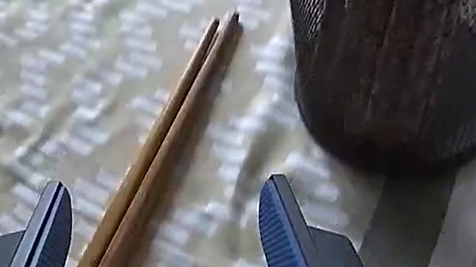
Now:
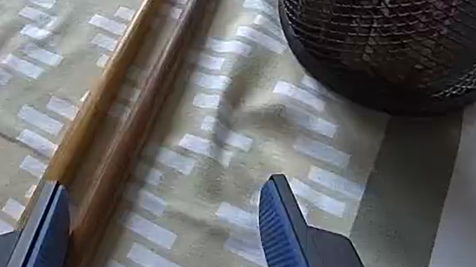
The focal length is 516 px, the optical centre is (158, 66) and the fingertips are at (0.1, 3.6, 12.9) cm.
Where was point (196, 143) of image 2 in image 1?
[219, 208]
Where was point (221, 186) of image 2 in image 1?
[238, 244]
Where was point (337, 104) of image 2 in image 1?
[341, 170]
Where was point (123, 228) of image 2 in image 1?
out of view
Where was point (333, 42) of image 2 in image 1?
[337, 115]
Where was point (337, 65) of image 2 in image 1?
[341, 135]
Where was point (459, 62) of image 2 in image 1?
[443, 130]
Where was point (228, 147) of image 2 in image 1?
[245, 211]
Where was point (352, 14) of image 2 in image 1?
[350, 92]
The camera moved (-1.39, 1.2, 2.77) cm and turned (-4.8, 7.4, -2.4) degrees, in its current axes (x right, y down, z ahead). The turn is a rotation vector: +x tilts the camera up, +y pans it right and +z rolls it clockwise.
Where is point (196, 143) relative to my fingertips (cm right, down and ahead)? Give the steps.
Same point in image 1: (219, 208)
Lens distortion: small
Corrected for the turn = (219, 208) rotated by (4.8, -7.4, 2.4) degrees = (147, 163)
Disparity in x = 147 − 196 = -49 px
Pixels from centre = 147 − 158 = -11 px
Depth = (focal length × move right − pixels from centre × move ahead) ÷ disparity = (516 × (-1.39) − (-11) × 2.77) ÷ (-49) = (-717.24 − (-30.47)) ÷ (-49) = -686.77 ÷ (-49) = 14.0 cm
Right of the camera = (x − centre x) × depth ÷ focal length = (196 − 158) × 14.0 ÷ 516 = 1.0 cm
Down from the camera = (y − centre y) × depth ÷ focal length = (143 − 66) × 14.0 ÷ 516 = 2.1 cm
Offset = (right, down, depth) − fingertips = (1.0, 2.1, 14.0) − (0.1, 3.6, 12.9) = (0.9, -1.5, 1.1) cm
If I closed now, would that point be between the fingertips? maybe
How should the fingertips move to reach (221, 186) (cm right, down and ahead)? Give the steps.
Same point in image 1: (238, 244)
Lens distortion: noticeable, but triangulation still works here
Corrected for the turn = (238, 244) rotated by (4.8, -7.4, 2.4) degrees = (163, 197)
Disparity in x = 163 − 221 = -58 px
Pixels from centre = 163 − 158 = 5 px
Depth = (focal length × move right − pixels from centre × move ahead) ÷ disparity = (516 × (-1.39) − 5 × 2.77) ÷ (-58) = (-717.24 − 13.85) ÷ (-58) = -731.09 ÷ (-58) = 12.6 cm
Right of the camera = (x − centre x) × depth ÷ focal length = (221 − 158) × 12.6 ÷ 516 = 1.5 cm
Down from the camera = (y − centre y) × depth ÷ focal length = (186 − 66) × 12.6 ÷ 516 = 2.9 cm
Offset = (right, down, depth) − fingertips = (1.5, 2.9, 12.6) − (0.1, 3.6, 12.9) = (1.4, -0.7, -0.3) cm
If I closed now, would that point be between the fingertips? yes
